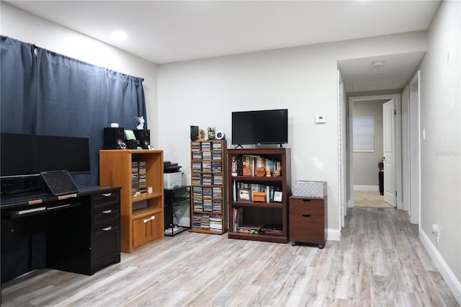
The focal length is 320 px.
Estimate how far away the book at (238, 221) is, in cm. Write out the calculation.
Edge pixels: (237, 207), (237, 232)
Physical size ≈ 33.9 cm
Apparent size = 232 - 207 = 25 px
Depth = focal length * physical size / apparent size = 320 * 33.9 / 25 = 433.9 cm
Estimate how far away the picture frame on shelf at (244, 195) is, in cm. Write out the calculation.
Edge pixels: (244, 188), (244, 201)
Physical size ≈ 18.5 cm
Apparent size = 201 - 188 = 13 px
Depth = focal length * physical size / apparent size = 320 * 18.5 / 13 = 455.4 cm
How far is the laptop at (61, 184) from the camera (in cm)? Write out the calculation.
Edge pixels: (40, 173), (78, 192)
Physical size ≈ 37.6 cm
Apparent size = sqrt((78 - 40)^2 + (192 - 173)^2) = 42 px
Depth = focal length * physical size / apparent size = 320 * 37.6 / 42 = 286.5 cm
